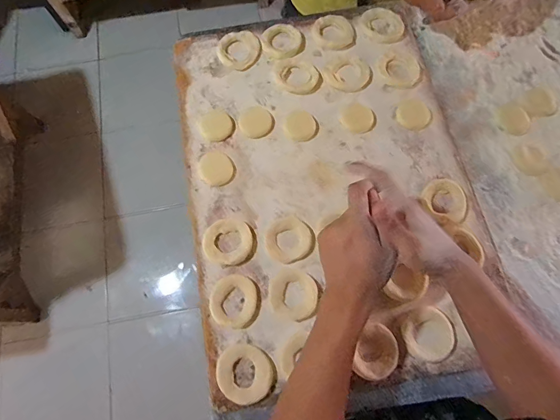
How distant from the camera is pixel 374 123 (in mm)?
590

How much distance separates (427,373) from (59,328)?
143.1 cm

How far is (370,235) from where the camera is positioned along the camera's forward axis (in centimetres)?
39.3

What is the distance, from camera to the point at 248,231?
0.54 m

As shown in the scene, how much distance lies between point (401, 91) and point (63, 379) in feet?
5.18

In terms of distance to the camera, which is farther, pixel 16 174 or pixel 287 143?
pixel 16 174

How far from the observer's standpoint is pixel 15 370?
1.38 meters

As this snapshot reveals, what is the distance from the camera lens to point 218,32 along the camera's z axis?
25.02 inches

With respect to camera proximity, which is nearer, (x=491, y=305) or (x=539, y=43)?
(x=491, y=305)

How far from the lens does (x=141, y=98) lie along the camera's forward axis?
2027mm

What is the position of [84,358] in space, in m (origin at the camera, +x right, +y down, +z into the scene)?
(-0.784, 0.588, 1.480)

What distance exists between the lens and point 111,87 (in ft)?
6.33

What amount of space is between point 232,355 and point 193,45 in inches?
19.78

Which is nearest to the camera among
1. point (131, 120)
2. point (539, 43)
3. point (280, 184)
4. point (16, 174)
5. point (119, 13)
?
point (280, 184)

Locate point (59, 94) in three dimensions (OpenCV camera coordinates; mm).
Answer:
(-941, -495, 1485)

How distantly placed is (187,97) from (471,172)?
18.49 inches

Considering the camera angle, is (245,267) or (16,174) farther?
(16,174)

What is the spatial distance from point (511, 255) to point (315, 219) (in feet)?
0.94

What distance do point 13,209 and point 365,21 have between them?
1393mm

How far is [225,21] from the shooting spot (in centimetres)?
187.8

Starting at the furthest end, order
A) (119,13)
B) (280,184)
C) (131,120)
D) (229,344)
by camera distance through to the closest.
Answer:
(131,120)
(119,13)
(280,184)
(229,344)

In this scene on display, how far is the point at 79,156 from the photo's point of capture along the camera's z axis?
1498 millimetres

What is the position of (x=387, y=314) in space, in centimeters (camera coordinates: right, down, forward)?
(14.3, 13.7, 51.4)
